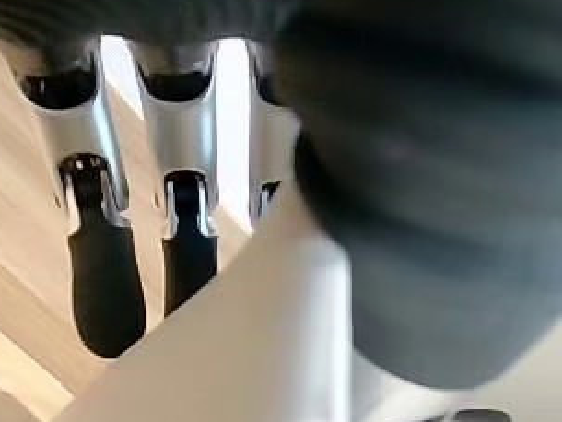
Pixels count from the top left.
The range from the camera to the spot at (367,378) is 3 in.
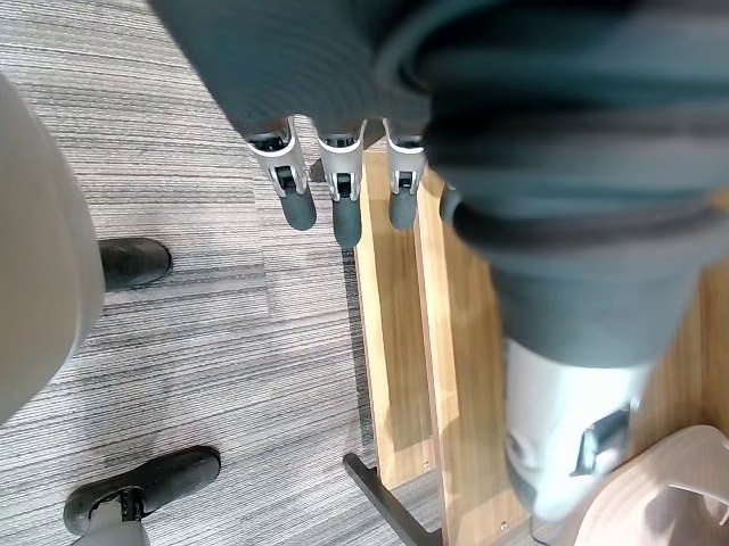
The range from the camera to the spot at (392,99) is 3 in.
